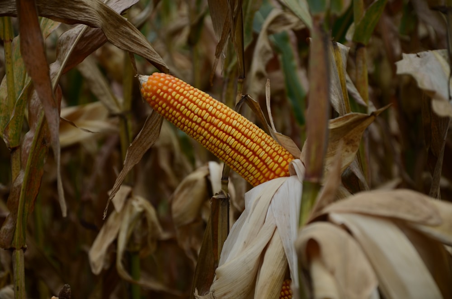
Depth reading at the dry blade of leaf at <289, 214> in cm?
around 67 centimeters
Depth reading at the corn cob at <217, 128> in cm?
around 71 centimeters
Depth reading at the dried brown leaf at <391, 206> in cm?
around 54 centimeters
Depth reading at the green stem at <308, 200> in cm?
around 57 centimeters
Depth reading at the green leaf at <291, 75> in cm?
around 116 centimeters
Depth reading at point <281, 187> in cm?
around 69 centimeters
